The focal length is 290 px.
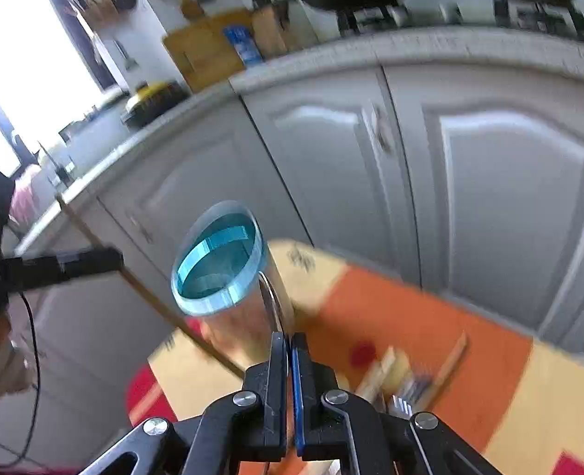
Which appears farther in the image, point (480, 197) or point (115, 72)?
point (115, 72)

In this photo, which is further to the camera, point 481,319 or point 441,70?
point 441,70

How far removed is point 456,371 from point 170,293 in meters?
0.736

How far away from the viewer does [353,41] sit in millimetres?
400

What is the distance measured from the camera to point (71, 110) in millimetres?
882

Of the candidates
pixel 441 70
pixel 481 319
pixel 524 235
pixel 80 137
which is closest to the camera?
pixel 481 319

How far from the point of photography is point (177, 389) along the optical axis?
33.3 cm

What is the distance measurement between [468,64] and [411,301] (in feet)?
1.147

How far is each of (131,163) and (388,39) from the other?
1.933 ft

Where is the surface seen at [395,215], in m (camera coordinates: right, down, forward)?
(0.249, -0.056, 0.655)

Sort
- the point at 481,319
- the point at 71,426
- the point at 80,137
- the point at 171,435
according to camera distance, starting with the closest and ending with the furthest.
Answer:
the point at 171,435 < the point at 481,319 < the point at 71,426 < the point at 80,137

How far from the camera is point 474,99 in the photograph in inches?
13.16

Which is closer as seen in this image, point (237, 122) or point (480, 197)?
point (480, 197)

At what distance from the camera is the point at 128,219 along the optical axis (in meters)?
0.626

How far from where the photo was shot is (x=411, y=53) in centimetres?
33.7

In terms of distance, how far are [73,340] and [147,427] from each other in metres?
0.779

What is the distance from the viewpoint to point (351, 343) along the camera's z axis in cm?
30.1

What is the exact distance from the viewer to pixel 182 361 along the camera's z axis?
0.368m

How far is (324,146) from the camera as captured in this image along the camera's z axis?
666 mm

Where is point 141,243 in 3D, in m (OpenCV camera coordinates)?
(-0.385, 0.007, 0.663)

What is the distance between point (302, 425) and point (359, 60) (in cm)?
50.6

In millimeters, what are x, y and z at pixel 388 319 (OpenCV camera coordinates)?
(112, 92, 306)

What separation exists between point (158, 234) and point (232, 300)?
1.721ft
